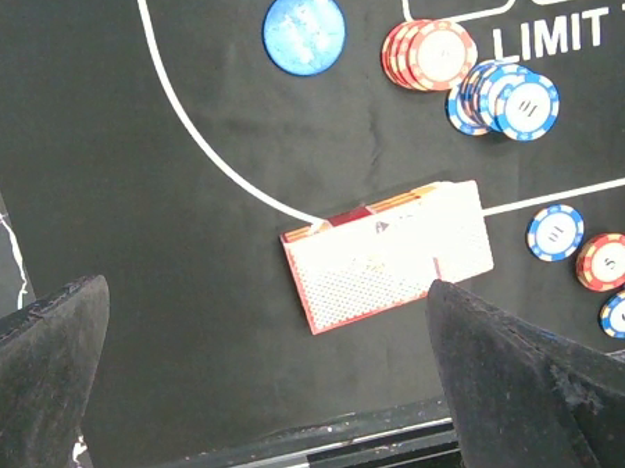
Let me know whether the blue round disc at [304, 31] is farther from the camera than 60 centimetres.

No

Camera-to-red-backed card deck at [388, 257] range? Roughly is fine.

35 centimetres

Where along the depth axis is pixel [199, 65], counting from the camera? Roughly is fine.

32 centimetres

